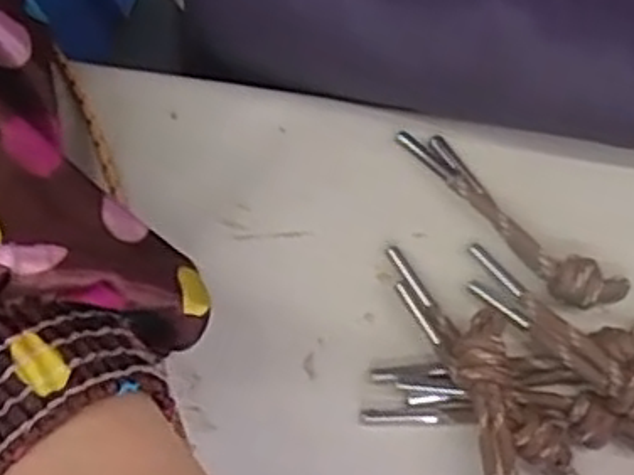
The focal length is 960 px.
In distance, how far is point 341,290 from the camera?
12.59 inches

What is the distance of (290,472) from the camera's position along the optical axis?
12.16 inches

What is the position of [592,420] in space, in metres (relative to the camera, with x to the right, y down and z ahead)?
(0.086, 0.056, 0.288)

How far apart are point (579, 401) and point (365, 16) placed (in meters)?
0.136

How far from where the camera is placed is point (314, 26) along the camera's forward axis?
29.8cm

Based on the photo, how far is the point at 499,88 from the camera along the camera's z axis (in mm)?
300

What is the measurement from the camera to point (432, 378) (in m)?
0.306

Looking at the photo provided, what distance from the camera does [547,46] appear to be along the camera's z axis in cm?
28.0

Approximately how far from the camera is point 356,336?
0.316 meters

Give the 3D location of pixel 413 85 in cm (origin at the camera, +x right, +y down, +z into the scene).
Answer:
(3.3, -5.0, 31.1)

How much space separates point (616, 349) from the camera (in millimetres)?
291

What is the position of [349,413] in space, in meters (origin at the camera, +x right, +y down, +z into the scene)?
(0.012, 0.057, 0.311)

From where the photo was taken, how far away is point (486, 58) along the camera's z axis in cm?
29.1
